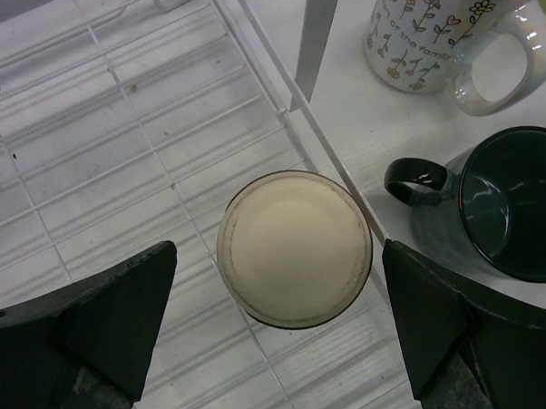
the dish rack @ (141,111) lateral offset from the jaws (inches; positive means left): +4
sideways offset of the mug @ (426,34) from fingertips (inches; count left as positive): -4
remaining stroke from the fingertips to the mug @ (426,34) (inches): 6
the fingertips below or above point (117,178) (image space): below
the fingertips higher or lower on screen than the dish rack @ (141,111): lower
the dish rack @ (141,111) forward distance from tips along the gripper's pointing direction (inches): 7
